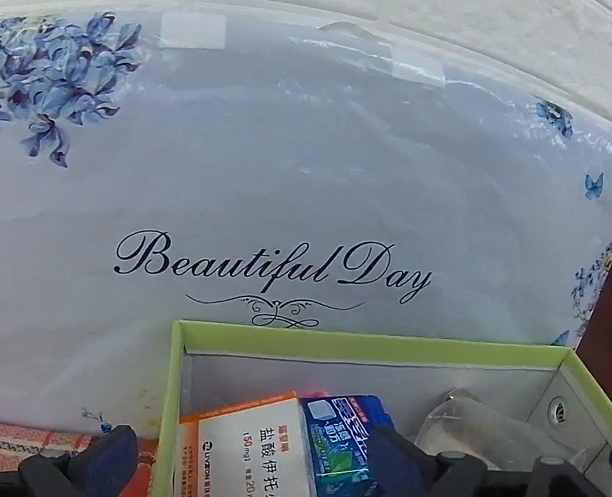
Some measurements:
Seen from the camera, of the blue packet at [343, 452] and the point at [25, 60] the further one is the blue packet at [343, 452].
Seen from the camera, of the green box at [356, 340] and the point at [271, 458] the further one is the green box at [356, 340].
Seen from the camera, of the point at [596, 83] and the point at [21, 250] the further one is the point at [596, 83].
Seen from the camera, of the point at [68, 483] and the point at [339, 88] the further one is the point at [339, 88].
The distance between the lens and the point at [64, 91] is 18.2 centimeters.
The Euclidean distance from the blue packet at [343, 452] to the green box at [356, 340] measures 6.7 centimeters.
